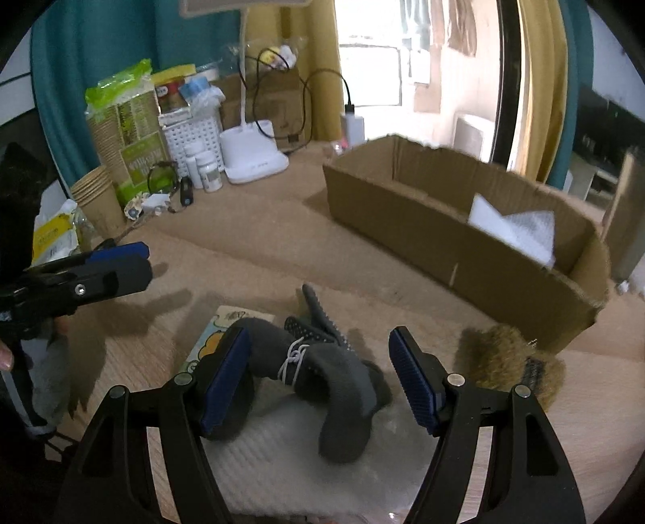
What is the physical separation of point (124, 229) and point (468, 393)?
0.450 m

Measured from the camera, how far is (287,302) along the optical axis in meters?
0.194

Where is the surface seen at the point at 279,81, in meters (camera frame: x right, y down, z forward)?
(-0.069, -0.323, 0.350)

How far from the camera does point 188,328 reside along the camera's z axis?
7.15 inches

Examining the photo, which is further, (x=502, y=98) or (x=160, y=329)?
(x=502, y=98)

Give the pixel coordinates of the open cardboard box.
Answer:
(403, 218)

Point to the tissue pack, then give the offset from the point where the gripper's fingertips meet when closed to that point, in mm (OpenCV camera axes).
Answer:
(210, 343), offset (-69, 13, 11)

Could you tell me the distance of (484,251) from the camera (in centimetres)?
13.1

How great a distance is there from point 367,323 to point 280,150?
376 mm

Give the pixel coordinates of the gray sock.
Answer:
(323, 375)

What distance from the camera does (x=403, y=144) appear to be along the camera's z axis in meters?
0.264

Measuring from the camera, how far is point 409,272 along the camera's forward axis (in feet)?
0.662

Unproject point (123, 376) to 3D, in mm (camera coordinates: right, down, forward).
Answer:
(-167, 96, 147)

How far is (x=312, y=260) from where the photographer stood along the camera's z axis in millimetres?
225

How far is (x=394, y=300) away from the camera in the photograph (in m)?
0.184

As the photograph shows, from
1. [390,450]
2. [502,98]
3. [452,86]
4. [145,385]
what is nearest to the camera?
[390,450]

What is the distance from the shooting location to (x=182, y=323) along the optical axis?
0.609 feet

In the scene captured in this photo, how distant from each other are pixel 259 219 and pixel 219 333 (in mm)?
168

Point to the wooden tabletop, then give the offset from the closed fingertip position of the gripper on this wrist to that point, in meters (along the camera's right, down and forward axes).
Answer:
[242,258], offset (-0.076, -0.042, 0.107)

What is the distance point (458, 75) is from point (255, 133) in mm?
2403

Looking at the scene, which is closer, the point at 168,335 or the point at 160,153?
the point at 168,335

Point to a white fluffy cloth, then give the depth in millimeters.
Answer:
[282, 464], 107 millimeters
